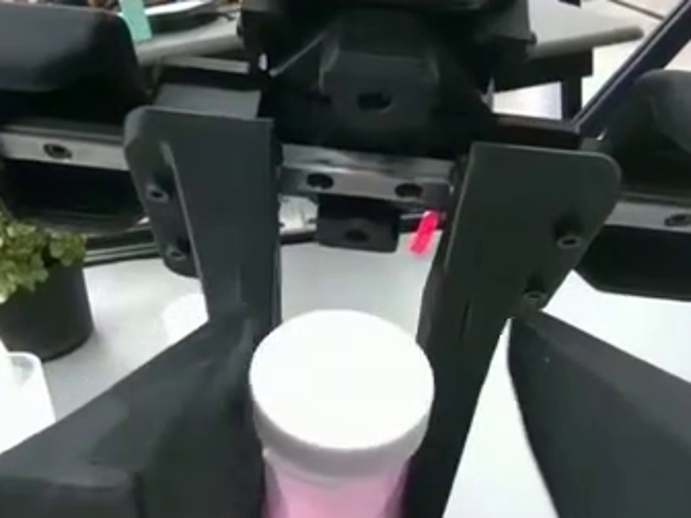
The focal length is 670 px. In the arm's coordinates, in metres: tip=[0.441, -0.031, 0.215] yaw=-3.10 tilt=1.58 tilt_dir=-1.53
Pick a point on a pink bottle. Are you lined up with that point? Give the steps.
Pink bottle: pixel (336, 445)
Going straight down, the gripper lands at: (400, 440)
Offset right in the image ~ -0.008 m
Offset up in the image ~ -0.028 m
Image right, in the arm's axes = (cos(yaw), sin(yaw)) = (cos(-3.10), sin(-3.10)) = (-0.999, -0.042)
Image up, in the arm's axes = (-sin(yaw), cos(yaw)) = (0.042, -0.999)
Move = offset right * image right + offset up * image up = -0.008 * (-0.999, -0.042) + (-0.028) * (0.042, -0.999) = (0.007, 0.028) m
Goal = tip + move = (0.441, -0.031) + (0.007, 0.028) = (0.448, -0.003) m
Distance to move = sqrt(0.007**2 + 0.028**2) = 0.029 m
Lined up (within 0.02 m)? 0.029 >= 0.02, so no
